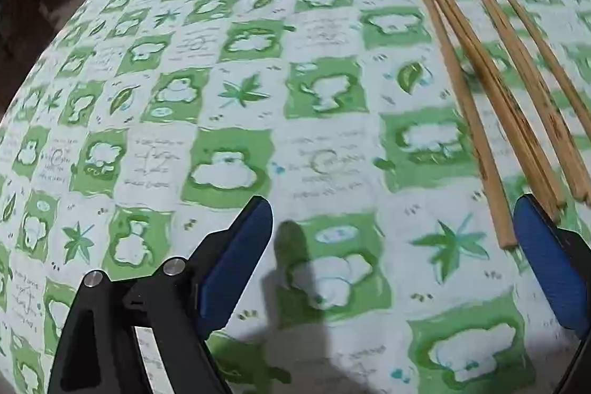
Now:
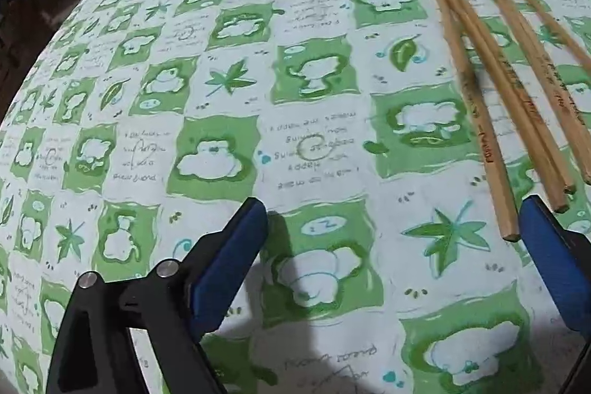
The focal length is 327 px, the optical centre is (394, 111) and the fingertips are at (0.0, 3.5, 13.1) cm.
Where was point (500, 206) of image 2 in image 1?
[498, 218]
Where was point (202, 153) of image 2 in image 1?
[217, 164]
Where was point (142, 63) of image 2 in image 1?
[152, 71]
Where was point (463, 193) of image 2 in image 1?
[465, 206]
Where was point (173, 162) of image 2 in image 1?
[188, 171]
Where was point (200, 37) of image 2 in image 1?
[212, 49]
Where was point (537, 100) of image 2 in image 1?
[533, 123]
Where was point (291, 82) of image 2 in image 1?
[303, 99]
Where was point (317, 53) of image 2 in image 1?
[328, 71]
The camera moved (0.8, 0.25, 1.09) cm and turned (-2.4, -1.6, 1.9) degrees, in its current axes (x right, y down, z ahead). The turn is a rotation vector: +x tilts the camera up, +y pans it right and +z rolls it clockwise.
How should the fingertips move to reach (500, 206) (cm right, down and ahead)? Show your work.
Match in image 1: (498, 218)
Lens distortion: too large to triangulate
Depth ~ 11.8 cm
Right of the camera ~ 4.1 cm
Down from the camera ~ 3.7 cm
From the fingertips = (right, down, depth) - fingertips = (4.1, 3.7, 11.8) - (0.0, 3.5, 13.1) = (4.1, 0.2, -1.3) cm
Is that point where the fingertips would close? maybe
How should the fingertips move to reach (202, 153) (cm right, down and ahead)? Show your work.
Match in image 1: (217, 164)
Lens distortion: too large to triangulate
Depth ~ 12.7 cm
Right of the camera ~ -8.6 cm
Down from the camera ~ 1.9 cm
From the fingertips = (right, down, depth) - fingertips = (-8.6, 1.9, 12.7) - (0.0, 3.5, 13.1) = (-8.6, -1.6, -0.4) cm
Is that point where the fingertips would close? no
